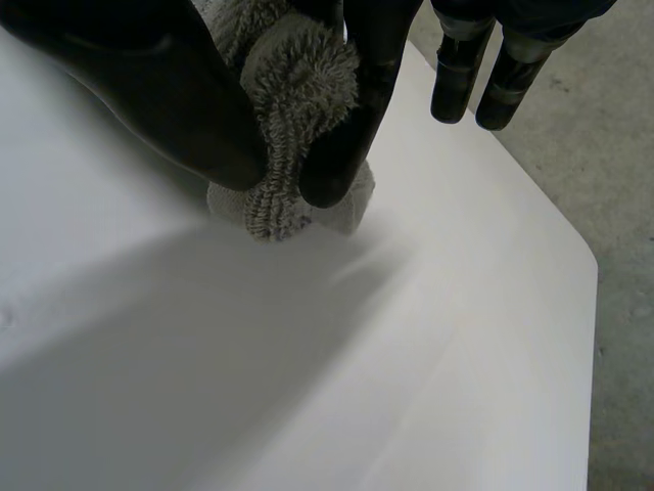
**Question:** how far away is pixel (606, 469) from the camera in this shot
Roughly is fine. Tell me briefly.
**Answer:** Somewhere near 70 cm.

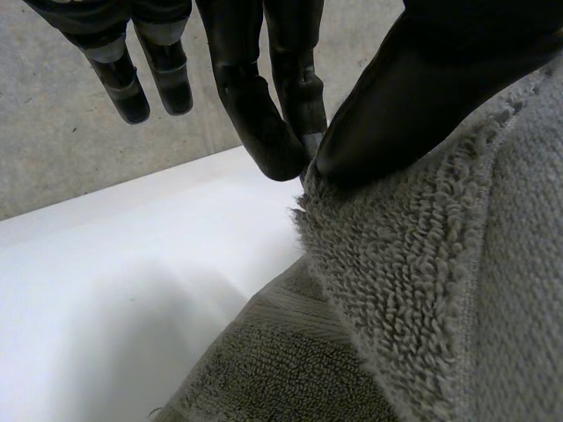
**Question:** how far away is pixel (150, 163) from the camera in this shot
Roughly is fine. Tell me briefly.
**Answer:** Somewhere near 60 cm.

